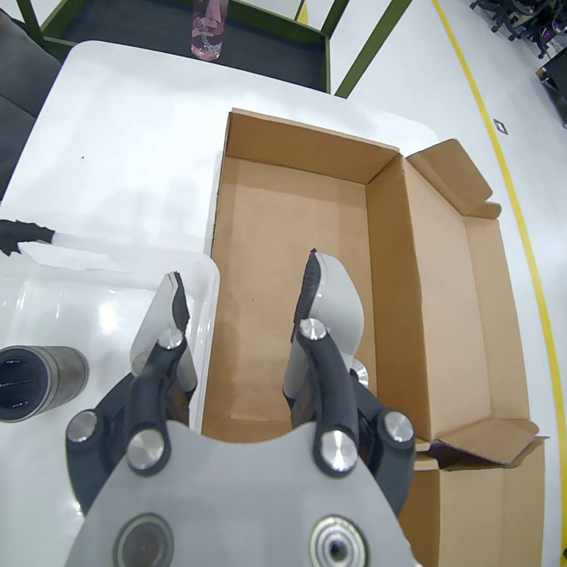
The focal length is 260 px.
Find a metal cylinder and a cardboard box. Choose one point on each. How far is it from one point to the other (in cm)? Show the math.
Metal cylinder: pixel (20, 383), depth: about 19.1 cm
Cardboard box: pixel (411, 227), depth: about 27.9 cm
Difference in the image plane: about 38.3 cm
Depth difference = 27.9 - 19.1 = 8.8 cm
Straight-line distance = sqrt(difference in the image plane^2 + depth difference^2) = sqrt(38.3^2 + 8.8^2) = 39.3 cm
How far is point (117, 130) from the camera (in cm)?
31.3
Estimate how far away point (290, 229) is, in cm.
32.0
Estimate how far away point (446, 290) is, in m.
0.298
